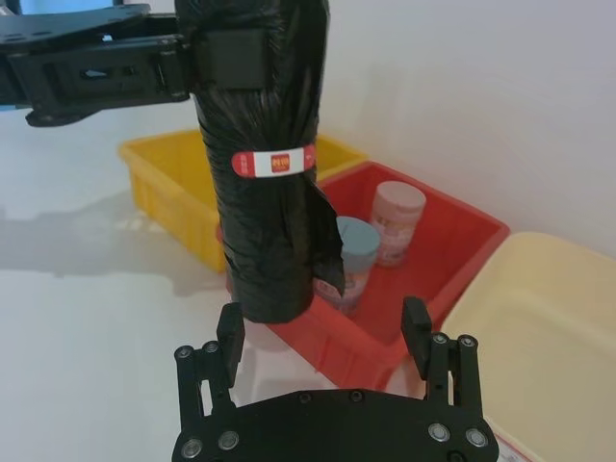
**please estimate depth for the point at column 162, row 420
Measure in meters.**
Estimated at 0.25 m.

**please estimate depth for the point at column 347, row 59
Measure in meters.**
Estimated at 0.49 m.

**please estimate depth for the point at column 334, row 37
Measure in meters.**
Estimated at 0.50 m.

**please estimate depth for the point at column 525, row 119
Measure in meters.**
Estimated at 0.39 m.

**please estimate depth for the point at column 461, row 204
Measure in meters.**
Estimated at 0.40 m.

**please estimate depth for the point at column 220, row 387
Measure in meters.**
Estimated at 0.13 m.

